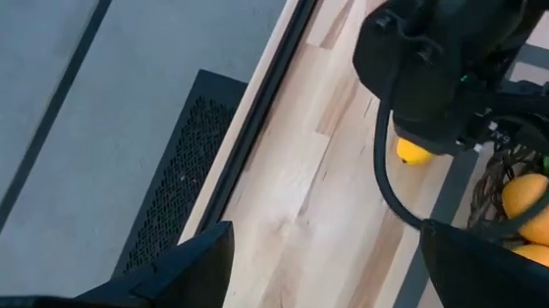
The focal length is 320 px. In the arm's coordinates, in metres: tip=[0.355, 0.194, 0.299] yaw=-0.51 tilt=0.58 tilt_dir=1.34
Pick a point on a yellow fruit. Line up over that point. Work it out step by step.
Yellow fruit: pixel (548, 229)
Where the gripper would land: (350, 243)
Error right in the picture ≈ 0.200 m
Error up in the picture ≈ 0.012 m
Picture right, in the arm's axes = (cos(yaw), sin(yaw)) = (cos(-0.51), sin(-0.51)) = (0.873, -0.488)
Picture up, in the arm's axes = (-sin(yaw), cos(yaw)) = (0.488, 0.873)
Move = error right · picture right + error up · picture up = 0.200 · (0.873, -0.488) + 0.012 · (0.488, 0.873) = (0.180, -0.087) m
Target = tip + move = (0.355, 0.194) + (0.180, -0.087) = (0.535, 0.107) m
Length of the move = √(0.180² + (-0.087)²) = 0.200 m
Lined up before moving (within 0.02 m)? 0.200 ≥ 0.02, so no
